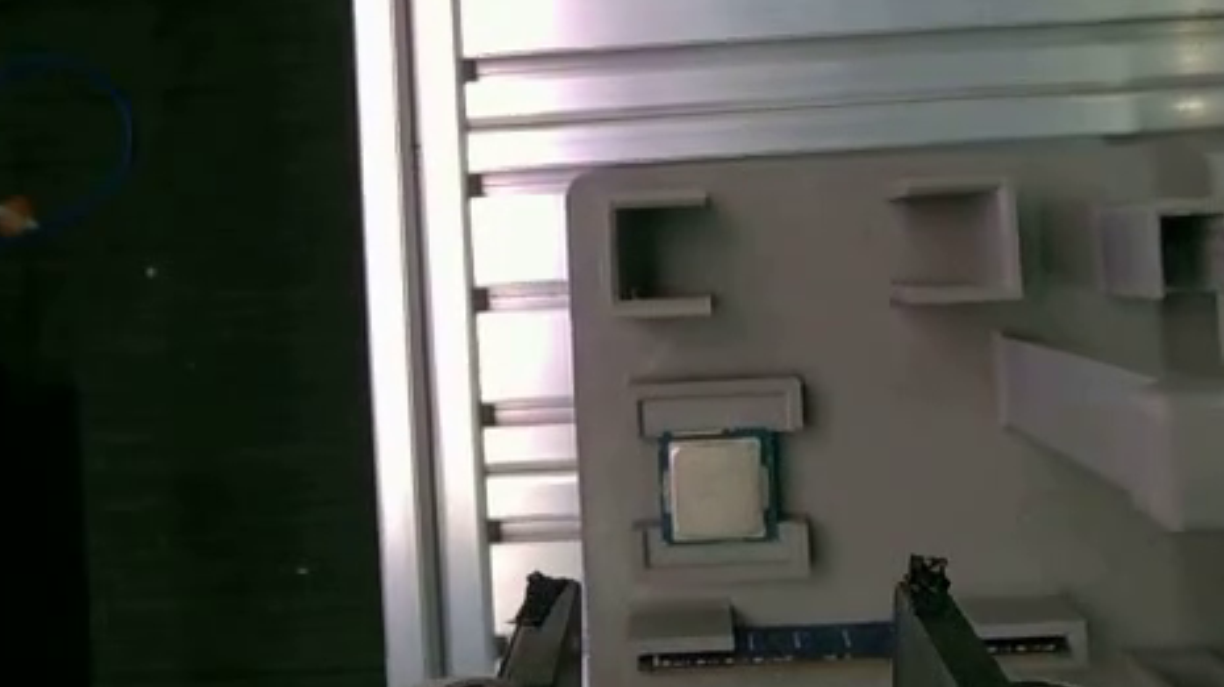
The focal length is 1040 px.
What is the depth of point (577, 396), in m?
0.354
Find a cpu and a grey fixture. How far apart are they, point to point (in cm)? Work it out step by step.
Cpu: at (712, 485), depth ~ 33.7 cm
Grey fixture: at (891, 406), depth ~ 35.1 cm
Difference across the image ~ 6.5 cm
Depth difference = 35.1 - 33.7 = 1.4 cm
Straight-line distance = sqrt(difference across the image**2 + depth difference**2) = sqrt(6.5**2 + 1.4**2) = 6.6 cm
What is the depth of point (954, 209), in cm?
35.2
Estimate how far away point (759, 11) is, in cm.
36.3
